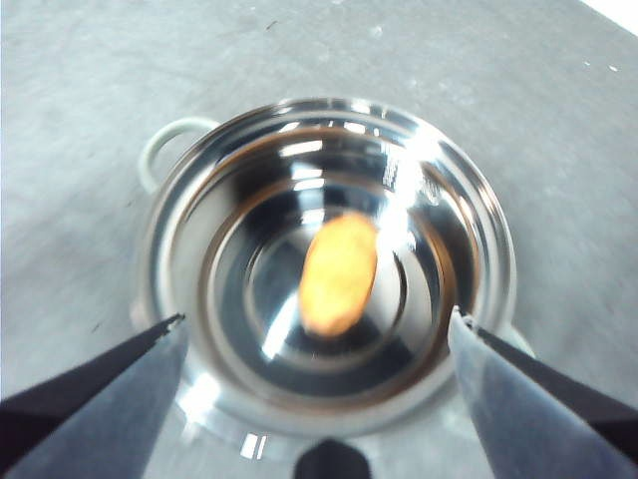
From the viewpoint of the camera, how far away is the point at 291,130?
0.313 metres

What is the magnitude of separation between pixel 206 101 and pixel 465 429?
40.3cm

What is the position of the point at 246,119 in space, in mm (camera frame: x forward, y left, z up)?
(302, 54, 80)

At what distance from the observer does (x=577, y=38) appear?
19.64 inches

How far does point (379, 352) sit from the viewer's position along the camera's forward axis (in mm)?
341

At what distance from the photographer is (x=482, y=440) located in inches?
4.48

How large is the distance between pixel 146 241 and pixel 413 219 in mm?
192

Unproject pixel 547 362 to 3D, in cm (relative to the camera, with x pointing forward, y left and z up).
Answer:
(38.5, -18.8, -10.6)

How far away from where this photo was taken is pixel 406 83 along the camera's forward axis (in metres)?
0.486

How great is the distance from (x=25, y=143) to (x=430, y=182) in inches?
16.50

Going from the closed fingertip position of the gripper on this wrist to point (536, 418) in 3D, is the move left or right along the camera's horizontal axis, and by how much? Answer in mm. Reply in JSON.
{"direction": "right", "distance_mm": 42}

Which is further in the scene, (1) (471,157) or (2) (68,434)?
(1) (471,157)

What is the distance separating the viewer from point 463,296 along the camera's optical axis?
1.004 feet

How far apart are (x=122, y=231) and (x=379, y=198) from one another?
0.827 ft

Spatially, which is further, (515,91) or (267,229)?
(515,91)

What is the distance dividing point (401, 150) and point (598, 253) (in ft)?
0.782

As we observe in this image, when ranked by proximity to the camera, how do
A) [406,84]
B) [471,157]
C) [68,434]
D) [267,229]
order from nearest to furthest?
[68,434] → [267,229] → [471,157] → [406,84]

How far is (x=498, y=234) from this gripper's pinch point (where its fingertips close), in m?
0.191

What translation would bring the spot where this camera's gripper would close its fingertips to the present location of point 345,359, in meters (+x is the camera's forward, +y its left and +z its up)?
(0.218, -0.013, -0.063)

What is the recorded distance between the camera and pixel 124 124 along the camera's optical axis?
47.4cm

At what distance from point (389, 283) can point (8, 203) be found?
0.380 meters

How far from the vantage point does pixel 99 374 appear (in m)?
0.090

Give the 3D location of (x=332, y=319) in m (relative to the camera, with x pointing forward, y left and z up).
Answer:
(0.310, -0.004, -0.056)

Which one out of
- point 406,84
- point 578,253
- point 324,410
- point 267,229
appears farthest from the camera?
point 406,84

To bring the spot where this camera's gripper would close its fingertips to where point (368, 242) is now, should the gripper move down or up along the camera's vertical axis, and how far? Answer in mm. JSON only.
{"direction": "up", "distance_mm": 26}

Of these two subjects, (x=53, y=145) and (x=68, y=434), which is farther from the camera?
(x=53, y=145)

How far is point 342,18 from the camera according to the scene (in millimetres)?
518
